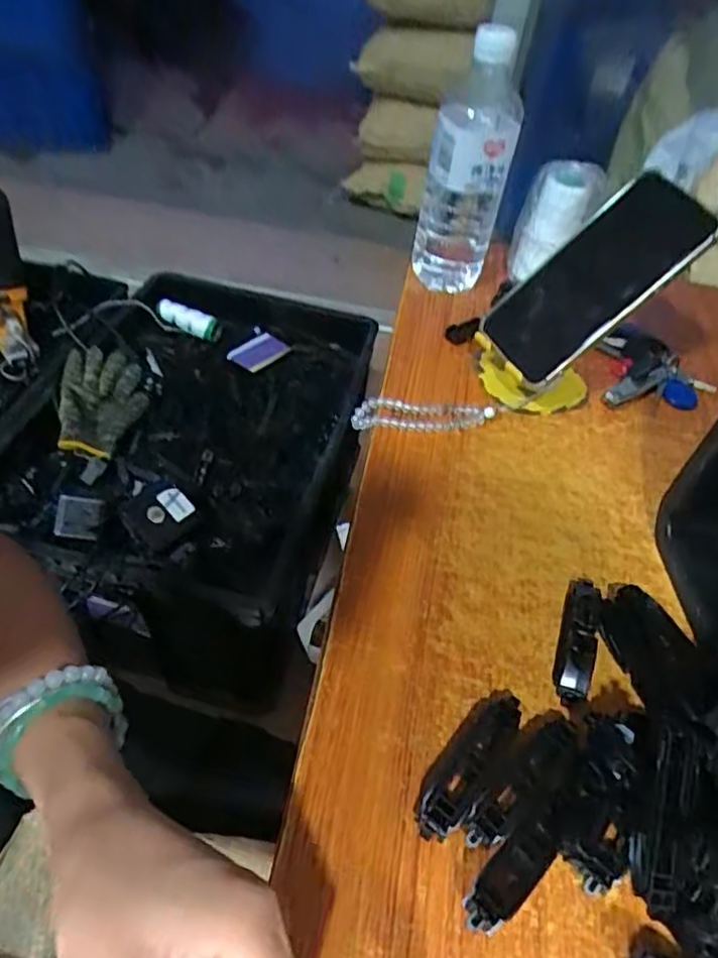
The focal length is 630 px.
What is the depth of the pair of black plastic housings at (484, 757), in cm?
31.6
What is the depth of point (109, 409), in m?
0.895
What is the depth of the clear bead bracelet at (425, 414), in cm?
49.2
